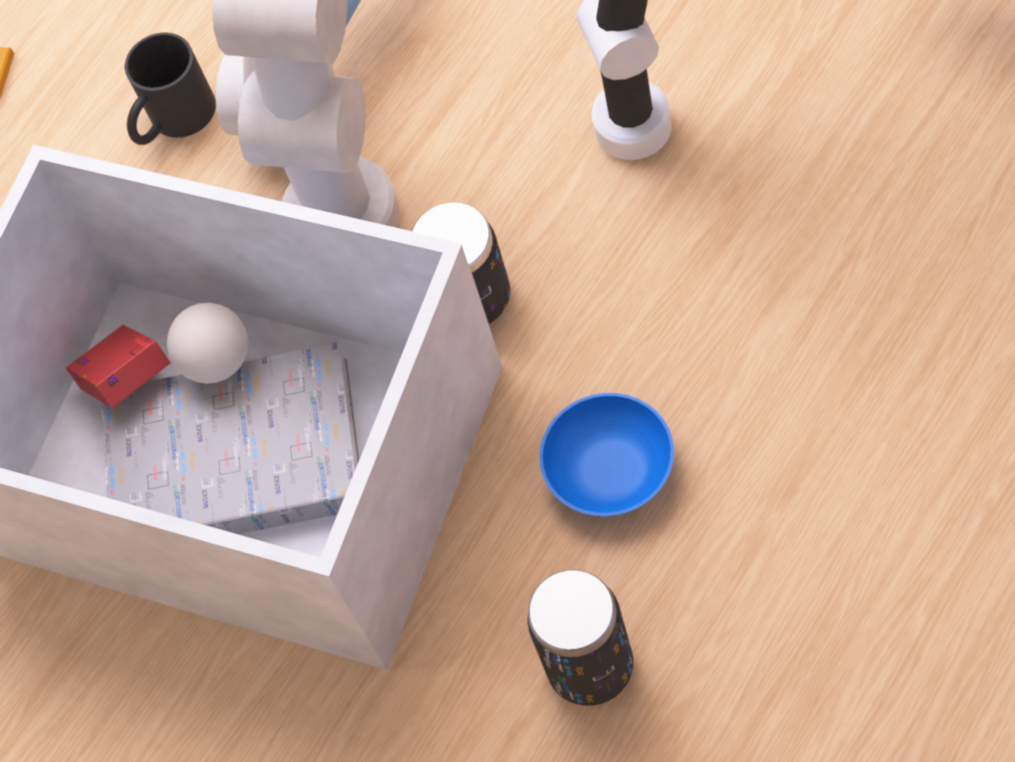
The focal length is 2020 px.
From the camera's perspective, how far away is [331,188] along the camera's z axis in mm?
1825

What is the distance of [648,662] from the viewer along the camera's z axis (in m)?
1.687

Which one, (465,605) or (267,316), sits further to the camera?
(267,316)

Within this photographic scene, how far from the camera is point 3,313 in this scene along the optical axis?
1.744m

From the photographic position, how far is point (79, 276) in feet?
6.089

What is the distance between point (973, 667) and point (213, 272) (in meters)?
0.751

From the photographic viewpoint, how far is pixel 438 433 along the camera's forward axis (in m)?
1.699

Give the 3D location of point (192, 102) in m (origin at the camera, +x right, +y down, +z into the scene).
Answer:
(-0.307, -0.271, 1.966)

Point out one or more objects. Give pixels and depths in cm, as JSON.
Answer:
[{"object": "ball", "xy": [207, 343], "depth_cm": 177.3}, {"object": "mug", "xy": [162, 101], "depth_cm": 194.7}]

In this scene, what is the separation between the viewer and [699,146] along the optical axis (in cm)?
190.8

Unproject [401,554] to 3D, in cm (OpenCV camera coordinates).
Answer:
(-8.8, 14.5, 168.1)

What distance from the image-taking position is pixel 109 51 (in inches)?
81.31

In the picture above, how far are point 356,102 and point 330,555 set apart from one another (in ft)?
1.481

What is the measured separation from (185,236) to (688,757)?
62.7cm

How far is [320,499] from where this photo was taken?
5.774 feet

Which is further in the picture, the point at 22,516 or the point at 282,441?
the point at 282,441

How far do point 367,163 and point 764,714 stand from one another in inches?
25.34

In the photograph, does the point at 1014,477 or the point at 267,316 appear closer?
the point at 1014,477
